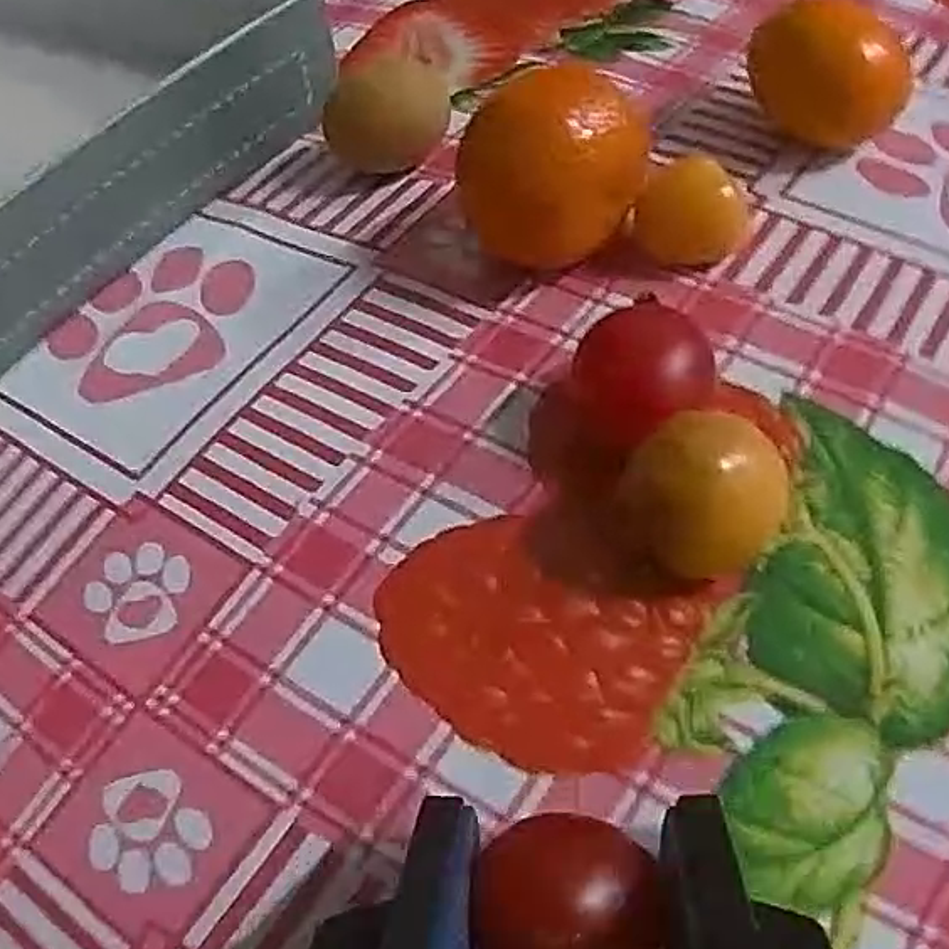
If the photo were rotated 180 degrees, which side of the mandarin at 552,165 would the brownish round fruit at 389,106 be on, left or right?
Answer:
right
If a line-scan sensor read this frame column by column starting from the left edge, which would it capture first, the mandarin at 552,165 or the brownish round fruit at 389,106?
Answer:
the brownish round fruit
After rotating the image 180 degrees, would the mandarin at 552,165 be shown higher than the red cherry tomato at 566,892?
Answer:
no
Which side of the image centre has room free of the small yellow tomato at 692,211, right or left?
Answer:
left
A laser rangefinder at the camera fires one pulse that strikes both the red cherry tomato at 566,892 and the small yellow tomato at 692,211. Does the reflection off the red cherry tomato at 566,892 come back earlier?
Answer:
yes
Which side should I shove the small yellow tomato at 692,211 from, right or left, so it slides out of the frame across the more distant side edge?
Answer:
right
